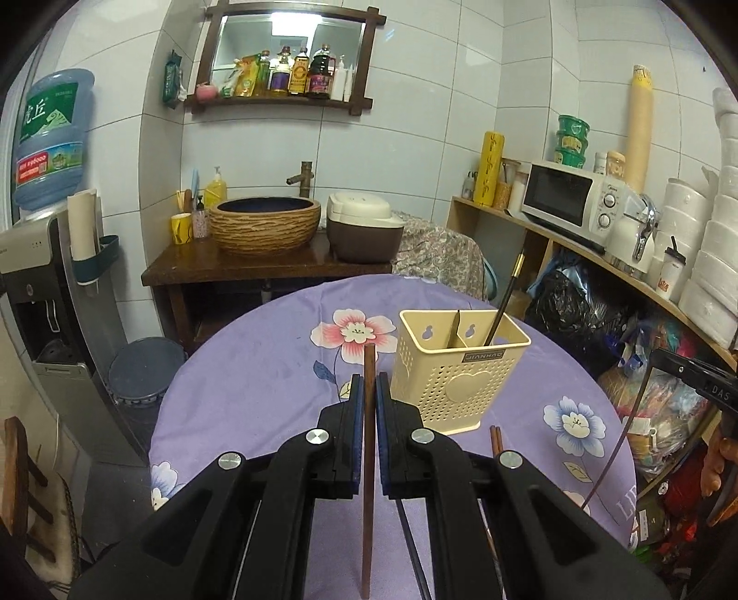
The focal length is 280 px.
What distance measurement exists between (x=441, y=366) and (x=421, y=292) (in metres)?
0.42

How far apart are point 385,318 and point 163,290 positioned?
29.55 inches

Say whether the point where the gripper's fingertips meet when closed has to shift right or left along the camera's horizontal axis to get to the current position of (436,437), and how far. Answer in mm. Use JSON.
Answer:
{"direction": "right", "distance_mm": 20}

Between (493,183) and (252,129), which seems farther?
(493,183)

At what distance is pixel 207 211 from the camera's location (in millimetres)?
873

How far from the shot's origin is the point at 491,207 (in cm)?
113.4

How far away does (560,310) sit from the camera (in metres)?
0.73

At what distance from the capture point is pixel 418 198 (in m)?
1.28

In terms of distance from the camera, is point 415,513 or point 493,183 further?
point 493,183

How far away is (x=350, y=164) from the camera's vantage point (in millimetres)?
1104

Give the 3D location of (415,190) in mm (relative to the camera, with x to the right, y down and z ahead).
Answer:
(220, -563, 1253)

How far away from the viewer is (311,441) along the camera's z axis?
0.07 m

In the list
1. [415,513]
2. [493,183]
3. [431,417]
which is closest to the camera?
[415,513]

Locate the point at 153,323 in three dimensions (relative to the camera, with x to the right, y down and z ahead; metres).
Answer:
(-0.740, 0.047, 0.762)

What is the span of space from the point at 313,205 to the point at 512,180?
874mm

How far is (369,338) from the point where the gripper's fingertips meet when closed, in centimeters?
37.8

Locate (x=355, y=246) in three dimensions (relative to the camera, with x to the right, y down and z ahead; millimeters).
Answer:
(-41, -180, 800)

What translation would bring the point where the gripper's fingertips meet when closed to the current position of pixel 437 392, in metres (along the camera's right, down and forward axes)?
(0.071, 0.051, 0.149)

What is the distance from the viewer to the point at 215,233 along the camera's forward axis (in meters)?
0.75

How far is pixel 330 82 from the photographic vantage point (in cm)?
80.9

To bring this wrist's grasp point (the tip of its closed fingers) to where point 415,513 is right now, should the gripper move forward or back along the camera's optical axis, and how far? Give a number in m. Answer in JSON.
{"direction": "forward", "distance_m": 0.110}

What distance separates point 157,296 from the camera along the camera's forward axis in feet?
2.42

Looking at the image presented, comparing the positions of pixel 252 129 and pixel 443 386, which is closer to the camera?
pixel 443 386

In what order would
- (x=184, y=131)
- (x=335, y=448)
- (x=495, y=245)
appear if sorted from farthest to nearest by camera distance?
(x=495, y=245) → (x=184, y=131) → (x=335, y=448)

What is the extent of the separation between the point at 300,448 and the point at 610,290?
973 mm

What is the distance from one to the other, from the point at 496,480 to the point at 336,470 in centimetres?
4.3

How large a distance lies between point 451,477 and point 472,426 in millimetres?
336
